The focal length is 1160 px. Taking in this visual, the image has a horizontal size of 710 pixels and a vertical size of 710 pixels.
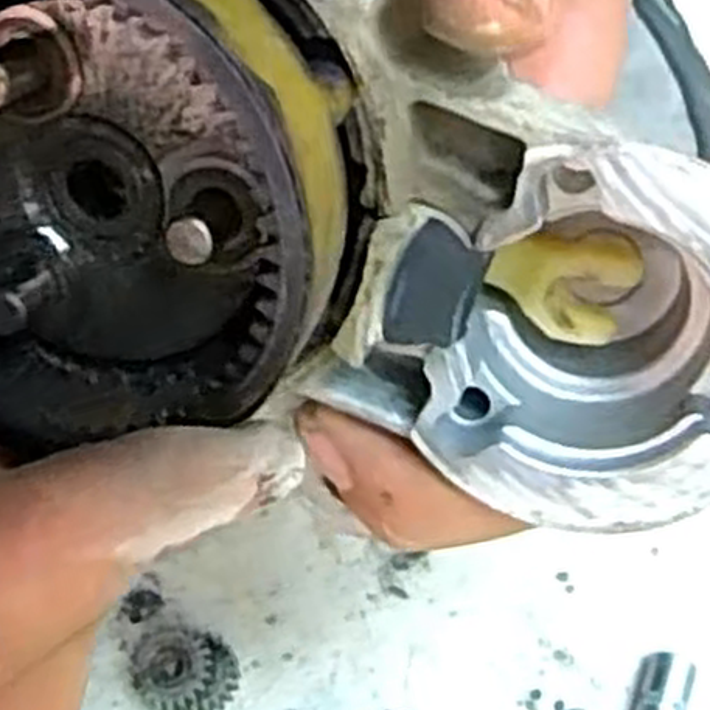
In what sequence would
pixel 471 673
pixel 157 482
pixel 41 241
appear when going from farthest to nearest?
pixel 471 673
pixel 41 241
pixel 157 482

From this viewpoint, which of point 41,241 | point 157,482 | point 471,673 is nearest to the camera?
point 157,482

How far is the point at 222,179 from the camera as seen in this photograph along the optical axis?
131mm

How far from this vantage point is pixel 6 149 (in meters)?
0.136

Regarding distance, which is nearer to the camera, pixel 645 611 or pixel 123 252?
pixel 123 252

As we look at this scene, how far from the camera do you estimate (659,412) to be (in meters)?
0.157

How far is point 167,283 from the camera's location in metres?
0.139

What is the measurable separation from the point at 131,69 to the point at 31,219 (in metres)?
0.024

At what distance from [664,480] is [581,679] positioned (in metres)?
0.167

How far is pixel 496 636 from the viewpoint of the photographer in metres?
0.303

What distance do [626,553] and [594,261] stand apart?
0.179 m

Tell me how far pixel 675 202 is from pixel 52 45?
7.1cm

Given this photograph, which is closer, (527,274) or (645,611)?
(527,274)

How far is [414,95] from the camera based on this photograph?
5.33 inches

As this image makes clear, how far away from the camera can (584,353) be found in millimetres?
167

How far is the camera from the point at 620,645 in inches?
11.81

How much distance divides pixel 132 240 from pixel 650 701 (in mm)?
204

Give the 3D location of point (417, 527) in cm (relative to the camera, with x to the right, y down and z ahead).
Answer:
(0.9, 2.4, 15.8)

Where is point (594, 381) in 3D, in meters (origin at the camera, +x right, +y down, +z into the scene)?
(0.033, 0.004, 0.162)

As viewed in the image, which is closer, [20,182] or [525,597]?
[20,182]

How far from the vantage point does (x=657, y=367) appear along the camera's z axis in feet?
0.516

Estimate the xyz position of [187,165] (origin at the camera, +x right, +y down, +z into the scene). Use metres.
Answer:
(-0.019, -0.021, 0.131)

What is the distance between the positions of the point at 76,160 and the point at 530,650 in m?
0.209
